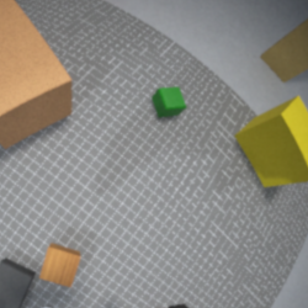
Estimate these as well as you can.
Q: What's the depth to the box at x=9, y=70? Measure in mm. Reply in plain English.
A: Looks like 153 millimetres.
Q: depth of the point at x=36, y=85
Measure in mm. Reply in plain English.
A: Close to 157 millimetres.
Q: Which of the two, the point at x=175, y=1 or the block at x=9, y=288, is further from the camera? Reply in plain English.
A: Probably the point at x=175, y=1.
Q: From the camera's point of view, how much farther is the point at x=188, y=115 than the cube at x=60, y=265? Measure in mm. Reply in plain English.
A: The point at x=188, y=115 sits 109 millimetres further back.
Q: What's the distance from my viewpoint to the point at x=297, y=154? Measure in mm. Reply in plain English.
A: The point at x=297, y=154 sits about 221 millimetres away.
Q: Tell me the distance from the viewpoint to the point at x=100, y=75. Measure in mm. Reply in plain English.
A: About 248 millimetres from the camera.
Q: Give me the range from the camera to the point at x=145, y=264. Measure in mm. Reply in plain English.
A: 214 millimetres.
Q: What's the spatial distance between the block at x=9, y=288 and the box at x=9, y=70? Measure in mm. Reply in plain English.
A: I'd say 184 millimetres.
